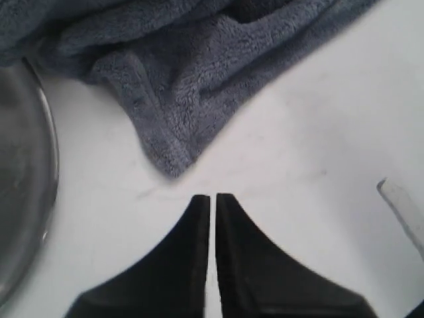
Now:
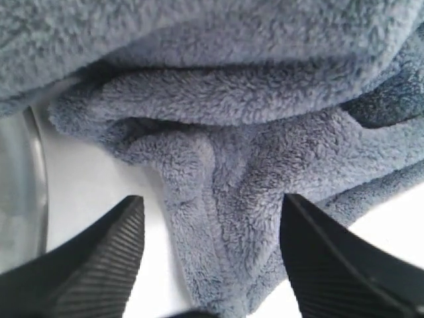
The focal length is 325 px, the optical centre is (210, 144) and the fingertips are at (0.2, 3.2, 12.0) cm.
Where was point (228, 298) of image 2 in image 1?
[174, 149]
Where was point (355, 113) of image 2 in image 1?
[240, 17]
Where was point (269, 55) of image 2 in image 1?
out of view
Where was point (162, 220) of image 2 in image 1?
[127, 117]
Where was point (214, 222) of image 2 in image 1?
[159, 110]
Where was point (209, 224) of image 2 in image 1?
[156, 112]
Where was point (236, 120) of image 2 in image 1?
[140, 32]
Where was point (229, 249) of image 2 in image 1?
[168, 121]
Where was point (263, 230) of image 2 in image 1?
[184, 103]
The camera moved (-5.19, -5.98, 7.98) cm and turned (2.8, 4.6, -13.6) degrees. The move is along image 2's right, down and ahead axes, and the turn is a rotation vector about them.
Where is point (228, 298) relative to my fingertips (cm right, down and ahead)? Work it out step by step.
Same point in image 1: (174, 149)
Lens distortion: small
With the camera's turn undone = (174, 149) rotated by (-2.8, -4.6, 13.6) degrees = (145, 153)
Shift in y = 153 - 298 = -145 px
Pixels from centre = 153 - 144 = 9 px
Depth = (focal length * move down - pixels from centre * move ahead) / shift = (325 * (-5.98) - 9 * 7.98) / (-145) = (-1943.5 - 71.82) / (-145) = -2015.32 / (-145) = 13.9 cm
Right of the camera = (x - centre x) * depth / focal length = (228 - 210) * 13.9 / 325 = 0.8 cm
Down from the camera = (y - centre y) * depth / focal length = (298 - 144) * 13.9 / 325 = 6.6 cm
From the fingertips = (right, down, depth) - fingertips = (0.8, 6.6, 13.9) - (0.2, 3.2, 12.0) = (0.6, 3.4, 1.9) cm
Between the fingers? no
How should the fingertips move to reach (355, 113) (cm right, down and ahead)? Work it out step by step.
Same point in image 1: (240, 17)
Lens distortion: small
With the camera's turn undone = (240, 17) rotated by (-2.8, -4.6, 13.6) degrees = (240, 43)
Shift in x = 240 - 355 = -115 px
Pixels from centre = 240 - 210 = 30 px
Depth = (focal length * move right - pixels from centre * move ahead) / shift = (325 * (-5.19) - 30 * 7.98) / (-115) = (-1686.75 - 239.4) / (-115) = -1926.15 / (-115) = 16.7 cm
Right of the camera = (x - centre x) * depth / focal length = (355 - 210) * 16.7 / 325 = 7.5 cm
Down from the camera = (y - centre y) * depth / focal length = (113 - 144) * 16.7 / 325 = -1.6 cm
From the fingertips = (right, down, depth) - fingertips = (7.5, -1.6, 16.7) - (0.2, 3.2, 12.0) = (7.3, -4.8, 4.7) cm
Between the fingers? no
